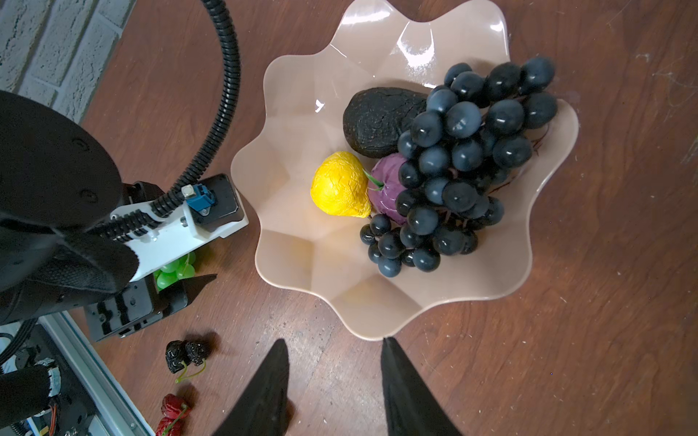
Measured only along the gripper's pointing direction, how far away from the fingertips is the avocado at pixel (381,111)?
Approximately 14.8 centimetres
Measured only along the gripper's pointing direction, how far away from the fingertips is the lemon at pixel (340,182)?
Approximately 13.6 centimetres
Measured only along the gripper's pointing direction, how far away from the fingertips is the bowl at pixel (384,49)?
Approximately 20.1 centimetres
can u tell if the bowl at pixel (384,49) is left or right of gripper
Right
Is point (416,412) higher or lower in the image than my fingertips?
Lower
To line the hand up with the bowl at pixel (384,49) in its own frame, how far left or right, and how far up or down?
Right: 4.8 centimetres, then up: 11.2 centimetres
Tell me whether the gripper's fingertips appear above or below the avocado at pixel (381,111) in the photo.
Below
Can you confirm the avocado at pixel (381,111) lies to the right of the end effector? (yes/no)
Yes
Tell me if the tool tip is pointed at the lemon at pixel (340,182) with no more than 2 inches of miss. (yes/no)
Yes
